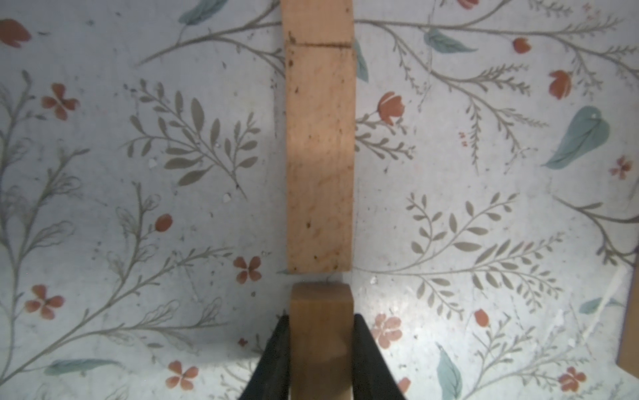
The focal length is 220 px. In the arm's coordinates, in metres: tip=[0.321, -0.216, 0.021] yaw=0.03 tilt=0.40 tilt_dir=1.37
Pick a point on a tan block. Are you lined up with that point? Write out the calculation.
Tan block: at (321, 346)
Spot straight below the gripper: (319, 325)
Offset right in the image ≈ 0.000 m
Offset up in the image ≈ -0.001 m
Image right, in the arm's axes = (cos(yaw), sin(yaw)) = (cos(0.03), sin(0.03)) = (1.000, 0.030)
Image up, in the arm's axes = (-sin(yaw), cos(yaw)) = (-0.030, 1.000)
Move = offset right * image right + offset up * image up = 0.000 * (1.000, 0.030) + (-0.001) * (-0.030, 1.000) = (0.000, -0.001) m
Target = tip + move = (0.321, -0.216) + (0.000, -0.001) = (0.321, -0.217) m
Distance to move = sqrt(0.000^2 + (-0.001)^2) = 0.001 m
Lined up (within 0.02 m)? 0.001 < 0.02, so yes
